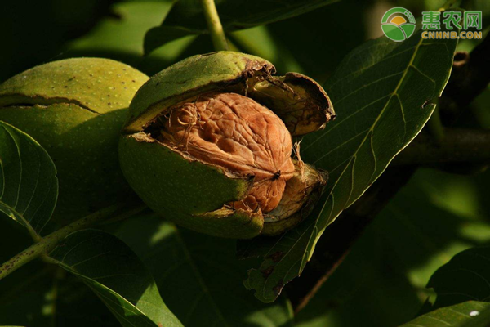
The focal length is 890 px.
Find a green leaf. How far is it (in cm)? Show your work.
Pixel: (357, 141)
Edges: (256, 295), (425, 40)
Span in the image = sqrt((425 - 256)^2 + (295 - 40)^2) = 306 px
Real span: about 9.2 cm
Distance from the camera = focal length * real span / span in the image = 890 * 9.2 / 306 = 26.8 cm
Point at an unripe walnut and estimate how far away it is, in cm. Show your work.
Pixel: (225, 145)
Edges: (121, 135), (325, 172)
Span in the image = sqrt((325 - 121)^2 + (172 - 135)^2) = 207 px
Real span: about 5.8 cm
Distance from the camera = focal length * real span / span in the image = 890 * 5.8 / 207 = 24.9 cm
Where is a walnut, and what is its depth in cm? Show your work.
Pixel: (236, 142)
Edges: (179, 105), (288, 178)
Span in the image = sqrt((288 - 179)^2 + (178 - 105)^2) = 131 px
Real span: about 3.7 cm
Distance from the camera = focal length * real span / span in the image = 890 * 3.7 / 131 = 25.1 cm
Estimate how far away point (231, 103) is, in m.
0.251
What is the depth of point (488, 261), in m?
0.279
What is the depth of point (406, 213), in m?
0.371
